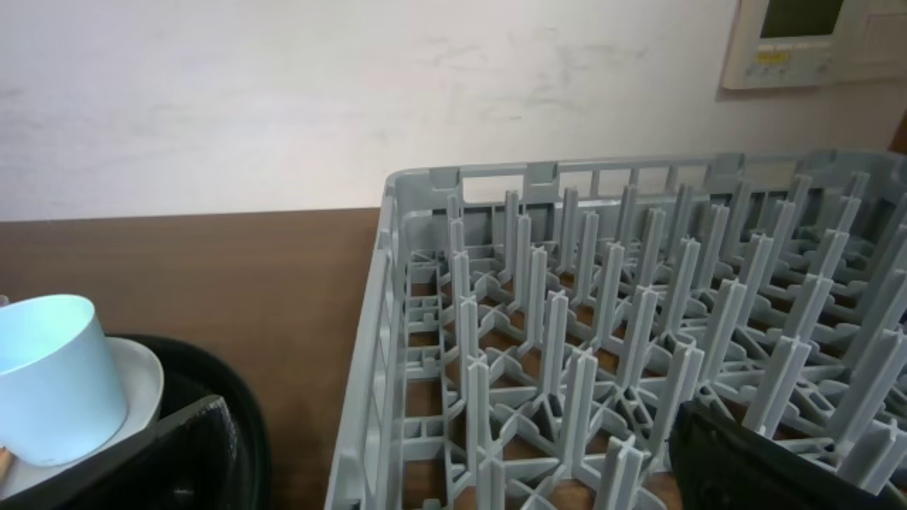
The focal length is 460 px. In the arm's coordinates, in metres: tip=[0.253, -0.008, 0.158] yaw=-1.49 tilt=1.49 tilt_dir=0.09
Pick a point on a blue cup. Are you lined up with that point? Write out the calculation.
Blue cup: pixel (51, 376)
Where the gripper would land if lowered straight down: below the picture
Error right in the picture ≈ -0.221 m
Error up in the picture ≈ 0.115 m
Picture right, in the arm's axes = (cos(yaw), sin(yaw)) = (cos(-1.49), sin(-1.49)) = (0.081, -0.997)
Picture up, in the arm's axes = (-sin(yaw), cos(yaw)) = (0.997, 0.081)
Move = error right × picture right + error up × picture up = -0.221 × (0.081, -0.997) + 0.115 × (0.997, 0.081) = (0.097, 0.230) m
New position = tip + move = (0.253, -0.008) + (0.097, 0.230) = (0.350, 0.222) m
Distance to move = √(0.097² + 0.230²) = 0.250 m
Lined up (within 0.02 m)? 0.250 ≥ 0.02, so no
